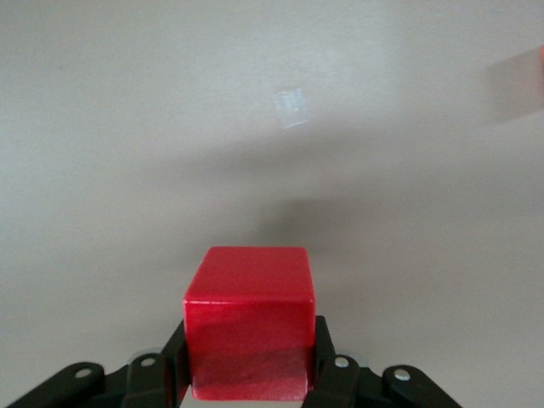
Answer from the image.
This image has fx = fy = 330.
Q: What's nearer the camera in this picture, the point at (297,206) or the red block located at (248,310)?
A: red block located at (248,310)
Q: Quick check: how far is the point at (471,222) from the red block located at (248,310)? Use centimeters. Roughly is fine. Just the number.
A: 27
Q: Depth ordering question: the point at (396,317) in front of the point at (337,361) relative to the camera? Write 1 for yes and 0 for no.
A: 0
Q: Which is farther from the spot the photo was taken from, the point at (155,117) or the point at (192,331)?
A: point at (155,117)
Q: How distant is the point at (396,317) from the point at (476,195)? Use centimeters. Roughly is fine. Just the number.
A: 14
